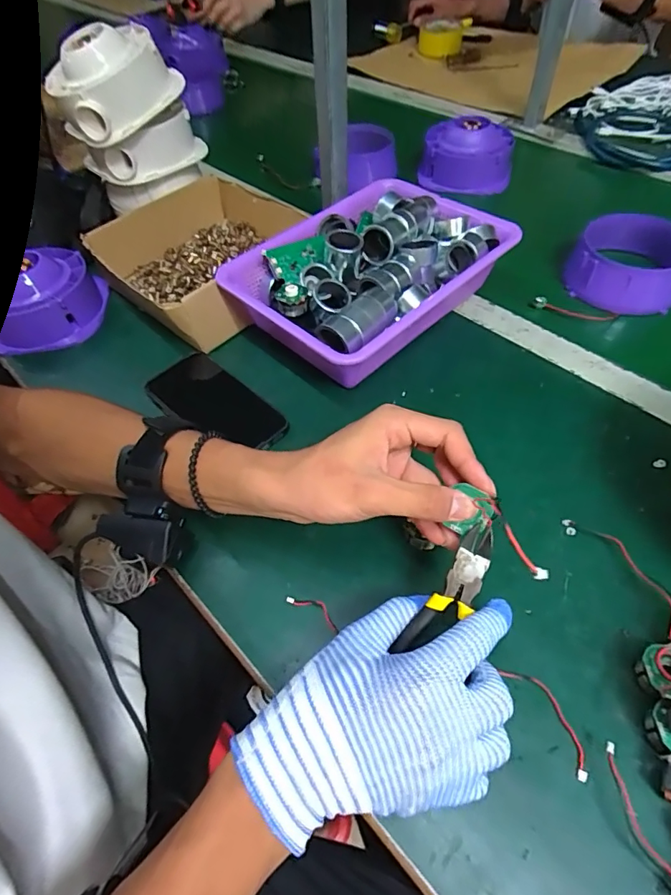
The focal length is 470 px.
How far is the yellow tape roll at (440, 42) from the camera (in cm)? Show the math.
Edges: (417, 39), (462, 39)
Physical size across the line of sight ≈ 8.8 cm
Size in the image = 462 - 417 = 45 px
Distance = focal length * physical size / size in the image = 470 * 8.8 / 45 = 91.9 cm
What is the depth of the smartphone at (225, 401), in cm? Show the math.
Edges: (167, 368), (268, 448)
Physical size across the line of sight ≈ 12.5 cm
Size in the image = sqrt((268 - 167)^2 + (448 - 368)^2) = 129 px
Distance = focal length * physical size / size in the image = 470 * 12.5 / 129 = 45.5 cm
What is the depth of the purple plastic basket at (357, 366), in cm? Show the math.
Edges: (216, 281), (520, 229)
Physical size across the line of sight ≈ 32.5 cm
Size in the image = sqrt((520 - 216)^2 + (281 - 229)^2) = 308 px
Distance = focal length * physical size / size in the image = 470 * 32.5 / 308 = 49.6 cm
